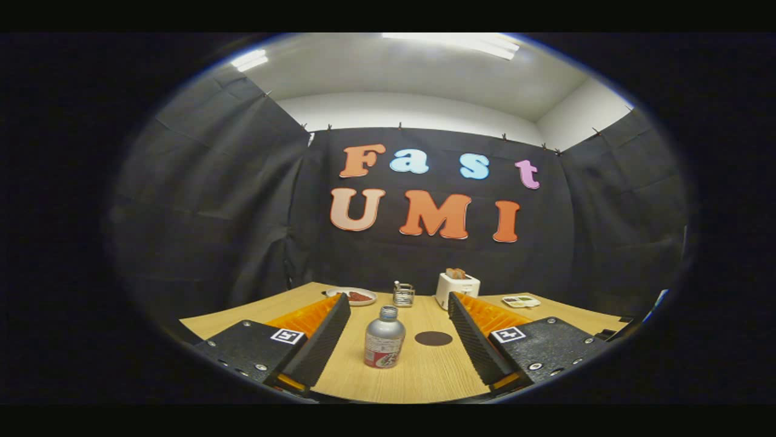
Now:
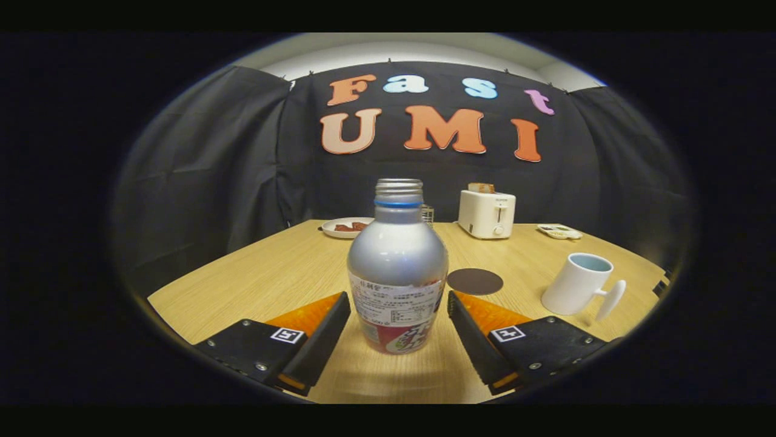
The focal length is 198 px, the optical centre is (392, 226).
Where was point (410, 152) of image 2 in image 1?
[404, 236]
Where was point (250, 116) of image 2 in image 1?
[271, 176]
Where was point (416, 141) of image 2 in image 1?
[410, 227]
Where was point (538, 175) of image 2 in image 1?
[512, 253]
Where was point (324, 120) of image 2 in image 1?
[334, 192]
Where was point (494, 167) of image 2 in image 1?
[473, 249]
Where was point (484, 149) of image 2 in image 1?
[466, 235]
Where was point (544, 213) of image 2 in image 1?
[513, 285]
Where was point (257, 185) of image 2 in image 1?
[269, 241]
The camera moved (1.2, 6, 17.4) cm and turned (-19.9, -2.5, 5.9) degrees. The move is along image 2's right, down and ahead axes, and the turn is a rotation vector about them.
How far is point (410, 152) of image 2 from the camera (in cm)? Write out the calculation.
In image 1: (404, 236)
Lens distortion: too large to triangulate
Estimated depth: about 81.4 cm
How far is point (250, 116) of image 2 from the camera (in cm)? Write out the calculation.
In image 1: (271, 176)
Lens distortion: too large to triangulate
Estimated depth: about 62.6 cm
